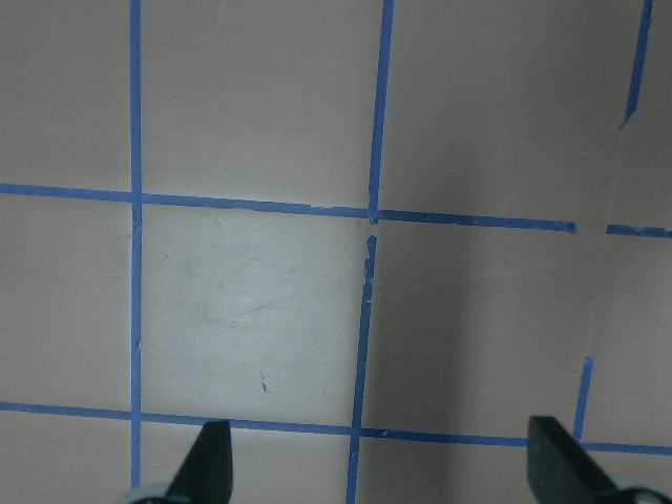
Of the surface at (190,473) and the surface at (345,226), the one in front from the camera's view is the surface at (190,473).
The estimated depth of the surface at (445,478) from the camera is 53.9 centimeters.
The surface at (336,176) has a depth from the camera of 48.4 centimeters.
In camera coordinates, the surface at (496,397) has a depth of 52.2 centimeters.
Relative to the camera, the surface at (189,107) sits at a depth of 47.4 centimeters.
